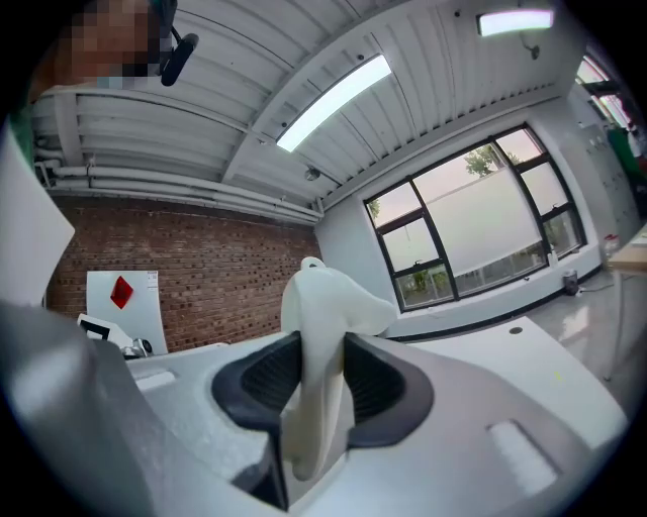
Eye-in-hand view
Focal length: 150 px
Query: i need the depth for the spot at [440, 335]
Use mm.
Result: approximately 1747mm
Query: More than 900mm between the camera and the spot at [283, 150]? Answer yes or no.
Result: yes
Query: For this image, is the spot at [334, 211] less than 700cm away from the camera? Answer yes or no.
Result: yes
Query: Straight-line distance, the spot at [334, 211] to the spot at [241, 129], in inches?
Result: approximately 84.8in
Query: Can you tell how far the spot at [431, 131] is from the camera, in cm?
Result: approximately 164.0cm
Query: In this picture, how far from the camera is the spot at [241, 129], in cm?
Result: approximately 102.6cm
